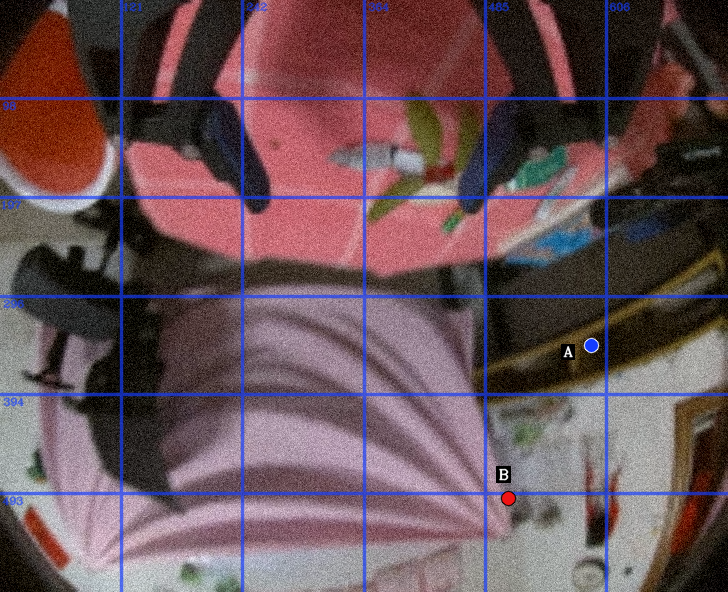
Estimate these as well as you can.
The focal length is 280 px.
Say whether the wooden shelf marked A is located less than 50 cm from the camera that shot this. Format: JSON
{"result": false}
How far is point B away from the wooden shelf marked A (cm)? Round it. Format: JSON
{"result_cm": 87}
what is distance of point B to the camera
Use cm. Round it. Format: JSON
{"result_cm": 92}
